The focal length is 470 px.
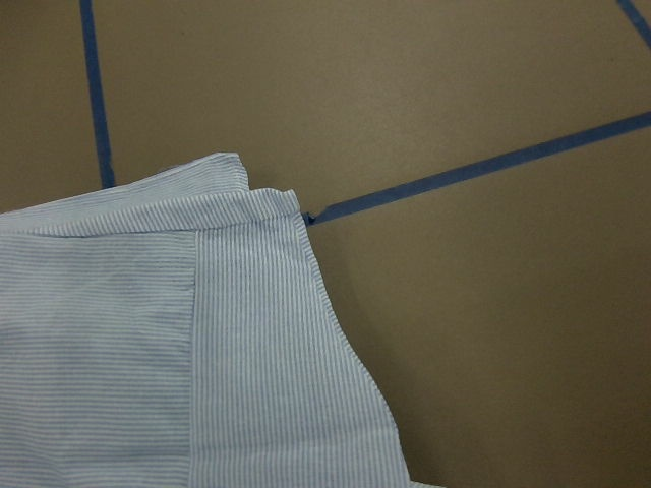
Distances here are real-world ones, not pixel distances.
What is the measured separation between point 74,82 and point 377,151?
24.0 cm

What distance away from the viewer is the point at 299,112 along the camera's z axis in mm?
334

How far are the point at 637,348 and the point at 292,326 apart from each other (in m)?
0.191

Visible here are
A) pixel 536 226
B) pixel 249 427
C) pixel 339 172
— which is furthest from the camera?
pixel 339 172

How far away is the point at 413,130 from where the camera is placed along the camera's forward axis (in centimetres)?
32.0

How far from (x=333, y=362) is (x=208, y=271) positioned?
0.091m

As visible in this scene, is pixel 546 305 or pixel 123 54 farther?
pixel 123 54

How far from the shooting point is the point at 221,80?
0.350 metres

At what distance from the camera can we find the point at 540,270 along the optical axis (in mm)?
279

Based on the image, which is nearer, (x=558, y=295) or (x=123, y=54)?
(x=558, y=295)

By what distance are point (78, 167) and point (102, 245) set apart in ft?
0.242

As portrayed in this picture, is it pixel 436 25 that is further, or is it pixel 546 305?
pixel 436 25

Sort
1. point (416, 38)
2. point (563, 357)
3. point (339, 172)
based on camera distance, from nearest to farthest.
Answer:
point (563, 357)
point (339, 172)
point (416, 38)

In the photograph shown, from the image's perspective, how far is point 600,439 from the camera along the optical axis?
0.802 ft

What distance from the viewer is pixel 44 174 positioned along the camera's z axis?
0.332 metres

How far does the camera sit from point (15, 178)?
13.11 inches

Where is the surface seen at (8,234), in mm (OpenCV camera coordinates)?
(-200, -5, 295)

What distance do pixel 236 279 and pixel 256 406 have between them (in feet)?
0.237

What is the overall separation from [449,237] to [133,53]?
28.0cm

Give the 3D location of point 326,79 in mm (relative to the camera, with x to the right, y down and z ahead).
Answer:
(-1, -119, 343)

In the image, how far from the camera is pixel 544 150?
307mm

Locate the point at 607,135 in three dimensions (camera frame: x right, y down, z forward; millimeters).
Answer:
(184, -70, 308)

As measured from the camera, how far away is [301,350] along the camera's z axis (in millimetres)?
251
